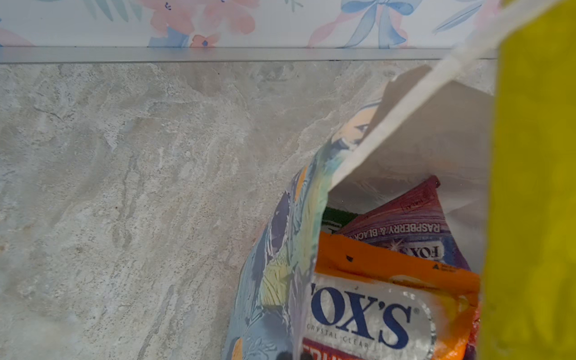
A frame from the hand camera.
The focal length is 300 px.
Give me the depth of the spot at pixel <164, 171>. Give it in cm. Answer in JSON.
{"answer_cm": 35.2}
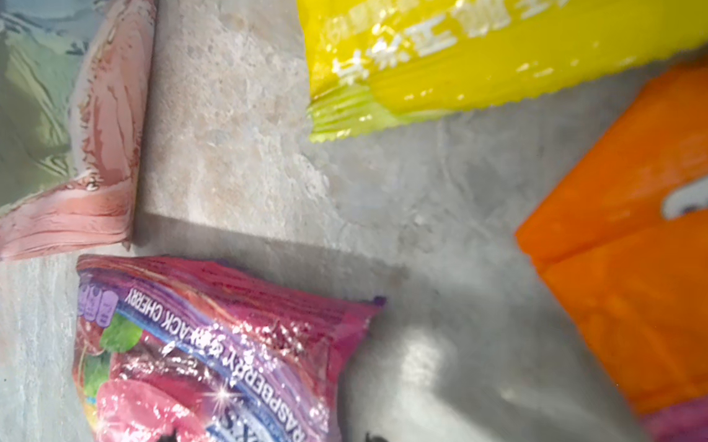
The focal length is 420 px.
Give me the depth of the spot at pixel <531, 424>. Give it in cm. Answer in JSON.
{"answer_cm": 10.2}
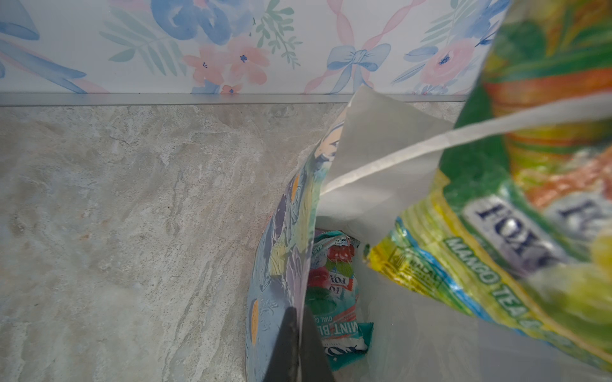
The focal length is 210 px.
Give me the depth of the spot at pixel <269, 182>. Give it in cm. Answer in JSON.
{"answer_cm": 37.7}
